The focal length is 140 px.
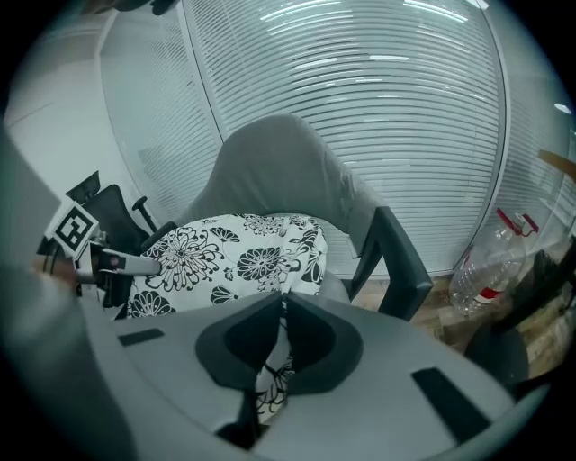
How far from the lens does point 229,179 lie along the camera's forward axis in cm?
37.5

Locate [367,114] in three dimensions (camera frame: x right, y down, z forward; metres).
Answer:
(0.237, -0.347, 0.303)

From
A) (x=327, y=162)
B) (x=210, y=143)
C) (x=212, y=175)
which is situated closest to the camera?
(x=327, y=162)

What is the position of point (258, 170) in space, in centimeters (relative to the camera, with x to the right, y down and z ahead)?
(-8.7, -16.9, 36.7)

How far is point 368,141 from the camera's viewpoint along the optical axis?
34.8 centimetres

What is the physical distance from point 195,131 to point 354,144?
0.652 metres

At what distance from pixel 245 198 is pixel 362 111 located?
1.483ft

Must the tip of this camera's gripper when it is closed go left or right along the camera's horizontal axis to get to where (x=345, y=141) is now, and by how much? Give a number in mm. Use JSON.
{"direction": "right", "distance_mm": 185}

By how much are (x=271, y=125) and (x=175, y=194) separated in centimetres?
83.0

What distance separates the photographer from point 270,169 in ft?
1.172

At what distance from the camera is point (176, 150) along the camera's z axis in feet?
1.761

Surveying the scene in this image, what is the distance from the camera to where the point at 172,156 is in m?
0.562

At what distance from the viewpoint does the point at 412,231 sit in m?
0.456

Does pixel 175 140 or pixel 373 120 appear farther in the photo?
pixel 175 140

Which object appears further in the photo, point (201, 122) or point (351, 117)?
point (201, 122)

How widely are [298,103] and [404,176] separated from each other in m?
0.423

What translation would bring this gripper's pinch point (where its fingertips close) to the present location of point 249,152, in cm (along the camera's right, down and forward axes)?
(-10.3, -26.9, 23.8)

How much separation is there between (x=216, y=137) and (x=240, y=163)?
0.889ft

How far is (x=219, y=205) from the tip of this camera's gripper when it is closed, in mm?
372

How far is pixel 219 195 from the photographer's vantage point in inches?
14.96

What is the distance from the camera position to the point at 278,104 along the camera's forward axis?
0.352m

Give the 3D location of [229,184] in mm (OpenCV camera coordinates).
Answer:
(-180, -137, 379)

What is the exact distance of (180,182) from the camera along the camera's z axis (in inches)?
25.79

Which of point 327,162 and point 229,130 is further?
point 229,130

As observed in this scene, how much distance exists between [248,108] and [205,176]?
382mm

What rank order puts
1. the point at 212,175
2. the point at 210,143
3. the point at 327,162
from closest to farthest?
the point at 327,162 → the point at 212,175 → the point at 210,143
